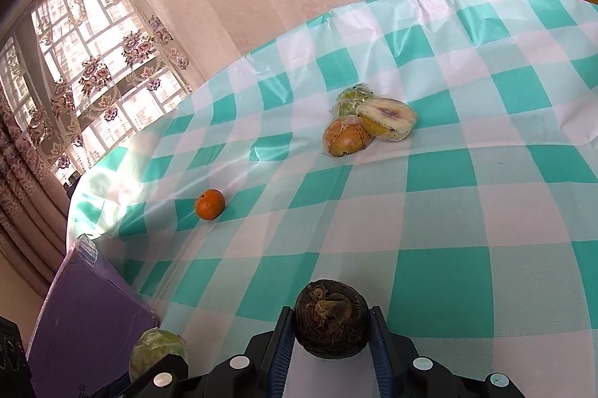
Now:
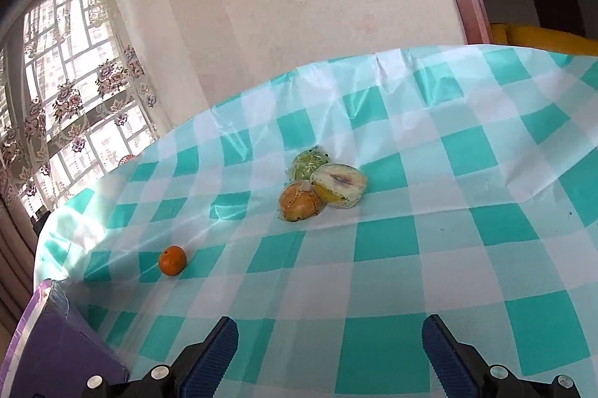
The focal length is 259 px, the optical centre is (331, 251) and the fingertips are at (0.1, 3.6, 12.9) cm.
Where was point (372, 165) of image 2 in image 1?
[421, 102]
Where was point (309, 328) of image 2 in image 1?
[358, 260]
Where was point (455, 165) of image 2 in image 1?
[508, 103]
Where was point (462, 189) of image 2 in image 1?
[517, 127]
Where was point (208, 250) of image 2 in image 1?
[249, 191]
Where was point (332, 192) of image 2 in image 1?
[380, 124]
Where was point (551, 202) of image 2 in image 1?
out of view
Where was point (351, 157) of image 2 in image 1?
[398, 93]
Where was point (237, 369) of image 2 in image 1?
[276, 307]
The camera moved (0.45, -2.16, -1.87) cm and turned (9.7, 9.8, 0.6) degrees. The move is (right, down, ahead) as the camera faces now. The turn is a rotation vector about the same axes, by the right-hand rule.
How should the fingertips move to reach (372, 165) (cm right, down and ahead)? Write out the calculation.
In image 1: (421, 102)
Lens distortion: too large to triangulate
Depth by eye ≈ 31.6 cm
Right of the camera ≈ 5.3 cm
Down from the camera ≈ -11.0 cm
From the fingertips = (right, down, depth) - fingertips = (5.3, -11.0, 31.6) - (0.1, 3.6, 12.9) = (5.2, -14.6, 18.7) cm
Between the fingers? no
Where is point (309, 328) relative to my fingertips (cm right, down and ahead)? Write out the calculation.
In image 1: (358, 260)
Lens distortion: too large to triangulate
Depth by eye ≈ 18.1 cm
Right of the camera ≈ -1.6 cm
Down from the camera ≈ 5.6 cm
From the fingertips = (right, down, depth) - fingertips = (-1.6, 5.6, 18.1) - (0.1, 3.6, 12.9) = (-1.7, 2.0, 5.2) cm
Between the fingers? no
